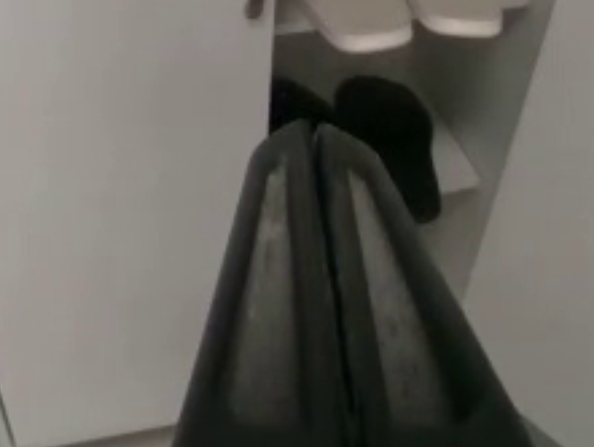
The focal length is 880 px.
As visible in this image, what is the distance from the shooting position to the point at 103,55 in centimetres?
48.5

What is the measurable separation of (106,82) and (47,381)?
279mm

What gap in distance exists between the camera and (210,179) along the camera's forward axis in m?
0.582

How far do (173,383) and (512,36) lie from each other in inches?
15.13

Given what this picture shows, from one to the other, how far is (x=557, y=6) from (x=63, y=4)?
32.2 cm

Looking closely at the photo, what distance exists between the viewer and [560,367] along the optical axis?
743 millimetres

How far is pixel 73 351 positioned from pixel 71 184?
0.558 feet

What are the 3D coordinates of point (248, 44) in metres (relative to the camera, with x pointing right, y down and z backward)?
(-0.030, -0.105, -0.515)

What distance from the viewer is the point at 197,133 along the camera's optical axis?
21.59 inches

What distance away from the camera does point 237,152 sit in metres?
0.569

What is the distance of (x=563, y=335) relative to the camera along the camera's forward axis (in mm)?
722

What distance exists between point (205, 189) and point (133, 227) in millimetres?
55

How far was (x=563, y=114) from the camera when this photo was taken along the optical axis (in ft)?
2.039

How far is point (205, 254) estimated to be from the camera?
2.063 feet

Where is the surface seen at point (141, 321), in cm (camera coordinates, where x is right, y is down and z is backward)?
(-11.9, 7.3, -66.1)

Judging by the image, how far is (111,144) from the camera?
53.2 centimetres

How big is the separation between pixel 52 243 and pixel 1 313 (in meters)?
0.073

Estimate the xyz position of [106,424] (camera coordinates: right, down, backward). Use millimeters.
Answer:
(-163, 169, -742)
